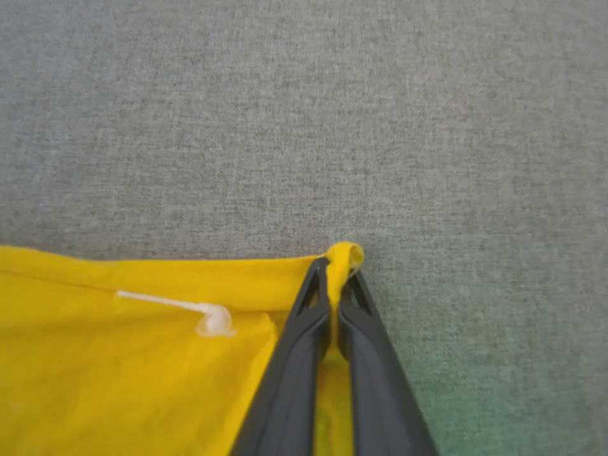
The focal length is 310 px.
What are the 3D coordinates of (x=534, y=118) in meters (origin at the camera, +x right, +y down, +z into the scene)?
(0.089, -0.043, 0.111)

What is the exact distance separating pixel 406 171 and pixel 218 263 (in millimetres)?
70

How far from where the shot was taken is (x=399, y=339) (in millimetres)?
95

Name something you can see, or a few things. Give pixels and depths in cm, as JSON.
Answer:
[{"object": "white plastic tag", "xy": [209, 316], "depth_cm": 9.5}]

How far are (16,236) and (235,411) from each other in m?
0.09

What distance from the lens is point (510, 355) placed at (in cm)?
9.2

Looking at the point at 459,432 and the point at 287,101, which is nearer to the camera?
the point at 459,432

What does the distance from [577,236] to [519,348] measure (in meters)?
0.04

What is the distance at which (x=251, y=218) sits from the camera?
0.348 feet

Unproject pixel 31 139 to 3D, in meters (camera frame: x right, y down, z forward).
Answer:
(-0.099, -0.032, 0.119)

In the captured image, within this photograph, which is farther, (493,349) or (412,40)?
(412,40)

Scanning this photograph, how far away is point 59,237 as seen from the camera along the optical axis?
108mm

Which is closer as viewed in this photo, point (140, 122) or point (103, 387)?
point (103, 387)

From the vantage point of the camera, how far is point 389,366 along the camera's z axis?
61 millimetres

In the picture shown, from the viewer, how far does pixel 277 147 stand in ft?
0.37

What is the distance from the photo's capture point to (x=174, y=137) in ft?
0.38

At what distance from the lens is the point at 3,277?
100 millimetres

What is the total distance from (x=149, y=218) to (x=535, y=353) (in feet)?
0.43
